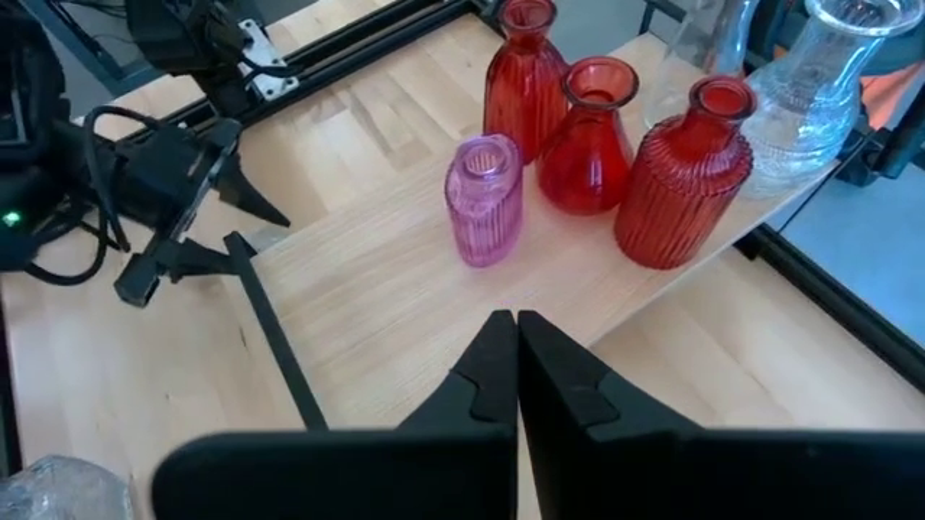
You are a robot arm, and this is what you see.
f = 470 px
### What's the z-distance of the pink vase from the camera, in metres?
Looks like 0.282 metres.

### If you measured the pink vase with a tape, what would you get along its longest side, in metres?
Maybe 0.089 metres.

